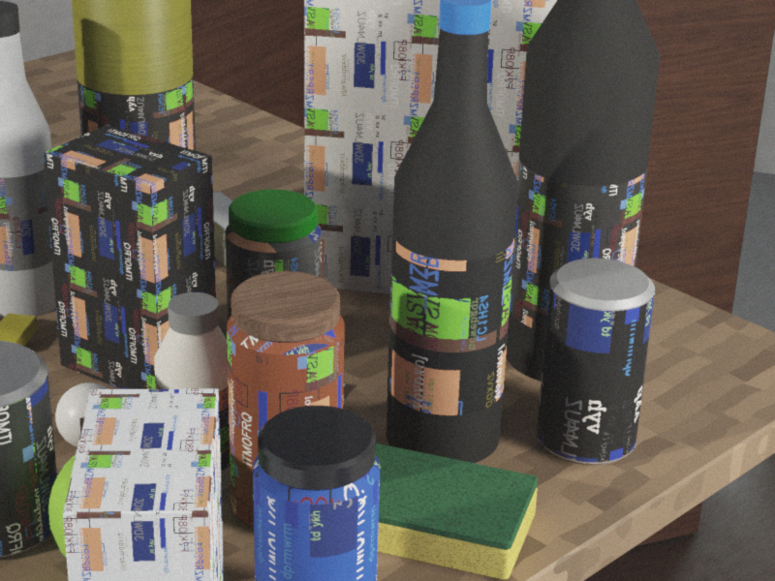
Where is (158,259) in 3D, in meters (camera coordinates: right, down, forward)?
(-0.149, -0.020, 1.008)

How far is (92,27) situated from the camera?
112.8 centimetres

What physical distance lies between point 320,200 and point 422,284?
0.255m

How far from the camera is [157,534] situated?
0.690 meters

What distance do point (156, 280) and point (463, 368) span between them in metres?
0.211

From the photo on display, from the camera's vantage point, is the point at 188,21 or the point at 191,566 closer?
the point at 191,566

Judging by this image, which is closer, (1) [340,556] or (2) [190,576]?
(2) [190,576]

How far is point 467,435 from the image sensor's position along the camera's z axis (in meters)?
0.992

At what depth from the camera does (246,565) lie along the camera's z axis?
0.906 metres

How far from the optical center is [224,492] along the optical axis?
0.970 metres

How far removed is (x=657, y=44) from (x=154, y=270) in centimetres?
100.1

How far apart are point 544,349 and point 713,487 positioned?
0.151 metres

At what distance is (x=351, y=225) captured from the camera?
1.185m

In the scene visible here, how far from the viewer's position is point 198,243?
1.041 meters

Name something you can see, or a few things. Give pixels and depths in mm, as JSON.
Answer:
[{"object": "jar", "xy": [316, 497], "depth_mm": 774}, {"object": "bottle", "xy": [452, 258], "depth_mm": 930}]

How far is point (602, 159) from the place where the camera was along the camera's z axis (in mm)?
1013

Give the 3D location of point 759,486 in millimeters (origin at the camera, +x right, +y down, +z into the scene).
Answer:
(570, 300, 2365)

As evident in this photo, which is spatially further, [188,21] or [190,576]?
[188,21]
